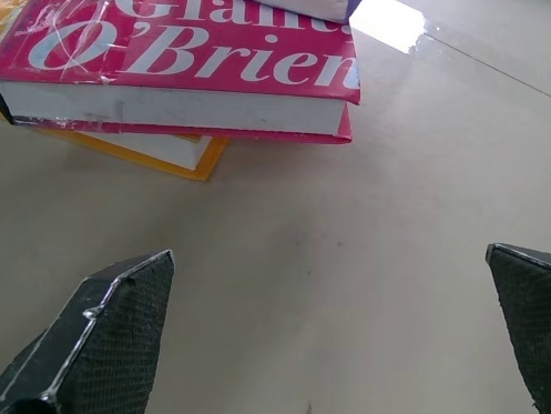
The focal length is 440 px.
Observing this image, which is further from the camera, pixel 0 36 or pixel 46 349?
pixel 0 36

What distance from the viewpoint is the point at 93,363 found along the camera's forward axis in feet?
0.210

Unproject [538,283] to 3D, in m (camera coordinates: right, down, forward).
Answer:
(0.049, 0.014, 0.079)

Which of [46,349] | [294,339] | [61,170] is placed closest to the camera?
[46,349]

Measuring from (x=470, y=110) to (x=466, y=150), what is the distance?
0.036 meters

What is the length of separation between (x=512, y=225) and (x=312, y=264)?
0.106 metres

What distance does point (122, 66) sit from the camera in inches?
7.18

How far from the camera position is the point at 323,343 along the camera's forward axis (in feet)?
0.556

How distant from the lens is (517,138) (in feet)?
0.827

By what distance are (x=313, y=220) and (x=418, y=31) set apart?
0.182m

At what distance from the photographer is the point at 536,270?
8.0 cm

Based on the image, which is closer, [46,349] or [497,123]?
[46,349]

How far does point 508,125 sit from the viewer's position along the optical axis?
25.8 centimetres

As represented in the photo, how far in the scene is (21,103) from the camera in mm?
183

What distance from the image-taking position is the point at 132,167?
21.8 cm

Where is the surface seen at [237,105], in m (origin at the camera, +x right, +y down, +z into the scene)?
(-0.016, -0.043, 0.186)

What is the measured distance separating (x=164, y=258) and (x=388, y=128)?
0.600 feet

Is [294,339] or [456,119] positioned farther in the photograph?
[456,119]

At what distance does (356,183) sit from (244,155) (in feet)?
0.193

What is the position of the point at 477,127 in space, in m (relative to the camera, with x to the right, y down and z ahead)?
(0.119, -0.047, 0.255)

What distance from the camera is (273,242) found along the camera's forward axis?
0.197 meters

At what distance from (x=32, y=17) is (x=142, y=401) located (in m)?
0.186

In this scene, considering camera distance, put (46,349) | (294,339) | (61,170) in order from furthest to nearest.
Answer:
(61,170)
(294,339)
(46,349)
